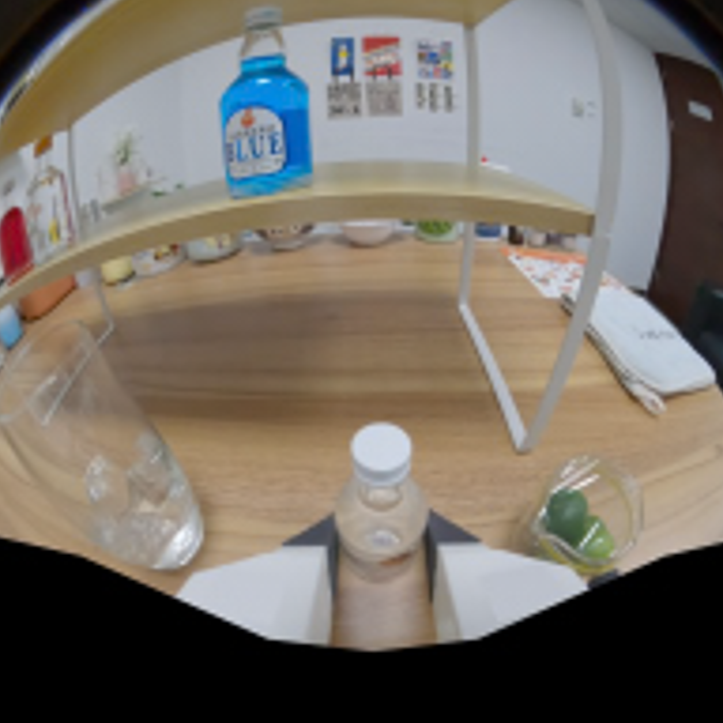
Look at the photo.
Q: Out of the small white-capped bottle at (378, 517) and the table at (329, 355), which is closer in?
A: small white-capped bottle
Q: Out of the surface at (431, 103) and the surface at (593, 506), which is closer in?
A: surface at (593, 506)
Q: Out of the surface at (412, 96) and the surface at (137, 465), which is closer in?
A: surface at (137, 465)
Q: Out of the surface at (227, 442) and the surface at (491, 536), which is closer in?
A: surface at (491, 536)
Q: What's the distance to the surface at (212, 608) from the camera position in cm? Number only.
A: 5.8
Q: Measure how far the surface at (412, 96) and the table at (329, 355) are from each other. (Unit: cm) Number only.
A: 181.7
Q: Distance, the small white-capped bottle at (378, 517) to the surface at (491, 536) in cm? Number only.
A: 9.3
